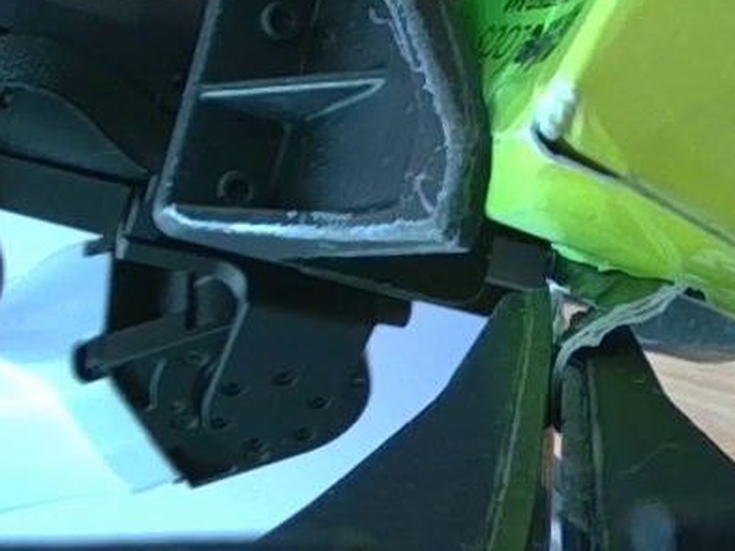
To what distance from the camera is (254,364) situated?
32.7cm

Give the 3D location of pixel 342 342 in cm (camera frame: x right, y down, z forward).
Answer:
(-0.5, 1.7, 32.4)

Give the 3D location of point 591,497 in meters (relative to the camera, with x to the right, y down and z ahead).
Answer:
(0.016, 0.016, 0.086)

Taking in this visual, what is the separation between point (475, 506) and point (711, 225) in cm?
3.5

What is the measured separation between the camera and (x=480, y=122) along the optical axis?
13.8cm

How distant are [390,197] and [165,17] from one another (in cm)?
14.5

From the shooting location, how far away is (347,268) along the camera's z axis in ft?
0.694

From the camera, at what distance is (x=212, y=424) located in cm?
34.1

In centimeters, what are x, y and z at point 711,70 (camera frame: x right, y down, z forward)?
(3.0, -1.8, 10.2)

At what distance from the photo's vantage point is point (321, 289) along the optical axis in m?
0.315

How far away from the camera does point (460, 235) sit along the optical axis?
5.42 inches

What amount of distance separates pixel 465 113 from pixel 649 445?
0.185ft

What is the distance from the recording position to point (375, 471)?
96 mm

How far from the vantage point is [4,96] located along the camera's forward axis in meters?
0.277

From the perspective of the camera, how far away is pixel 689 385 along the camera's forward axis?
45.0cm
